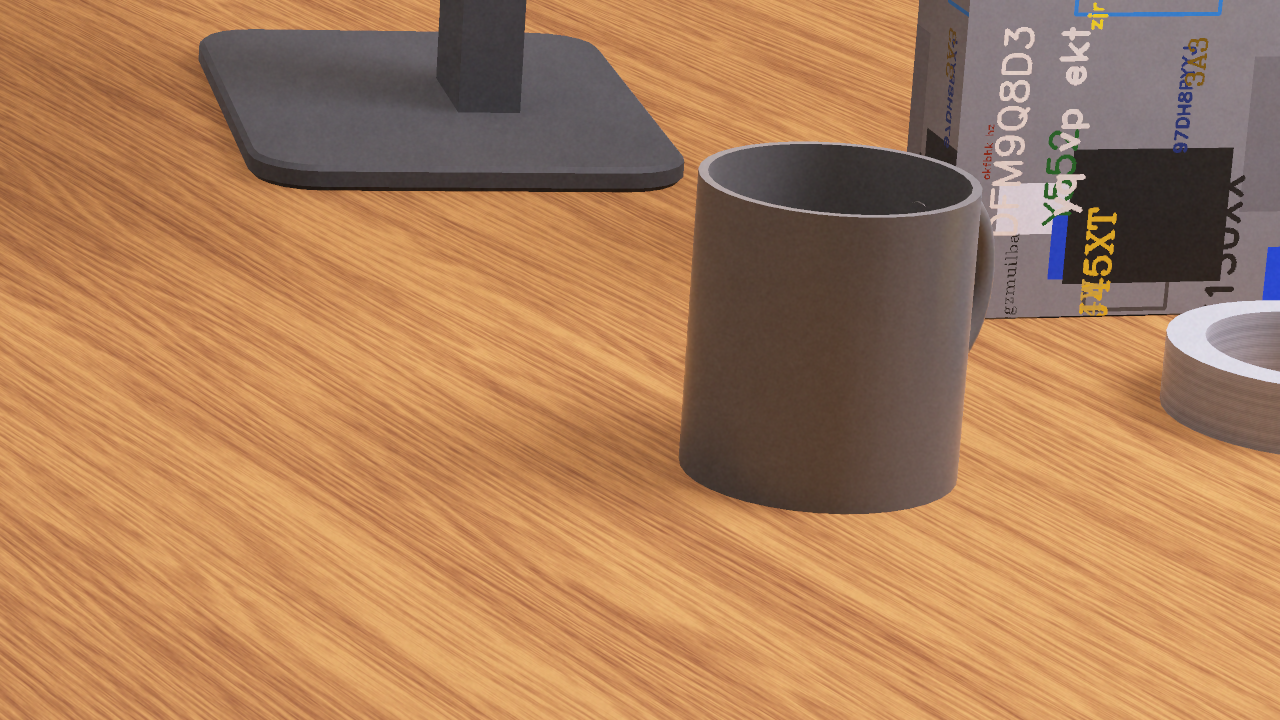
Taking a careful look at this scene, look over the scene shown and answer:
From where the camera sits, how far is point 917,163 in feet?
4.889

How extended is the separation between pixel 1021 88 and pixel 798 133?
27.0 centimetres

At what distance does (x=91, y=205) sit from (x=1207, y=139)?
0.411 meters

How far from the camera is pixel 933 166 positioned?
1.486 m

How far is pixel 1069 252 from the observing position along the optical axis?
1.657 metres

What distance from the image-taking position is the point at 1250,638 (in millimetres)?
1362

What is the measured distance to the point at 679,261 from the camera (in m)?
1.703

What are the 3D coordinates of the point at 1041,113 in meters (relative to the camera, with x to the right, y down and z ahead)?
(0.141, -0.087, 1.637)

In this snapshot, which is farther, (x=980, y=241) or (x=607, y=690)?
(x=980, y=241)

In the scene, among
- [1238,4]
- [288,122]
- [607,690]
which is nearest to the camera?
[607,690]

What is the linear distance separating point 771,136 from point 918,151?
0.719ft

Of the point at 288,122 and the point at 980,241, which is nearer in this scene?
the point at 980,241

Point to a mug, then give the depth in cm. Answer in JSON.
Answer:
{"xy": [832, 325], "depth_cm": 142.6}

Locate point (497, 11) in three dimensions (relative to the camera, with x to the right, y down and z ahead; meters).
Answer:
(-0.056, -0.138, 1.842)

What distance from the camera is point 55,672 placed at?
127.8 centimetres

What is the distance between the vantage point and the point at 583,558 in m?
1.392

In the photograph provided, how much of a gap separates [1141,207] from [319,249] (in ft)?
0.972

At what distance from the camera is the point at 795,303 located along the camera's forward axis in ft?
4.680
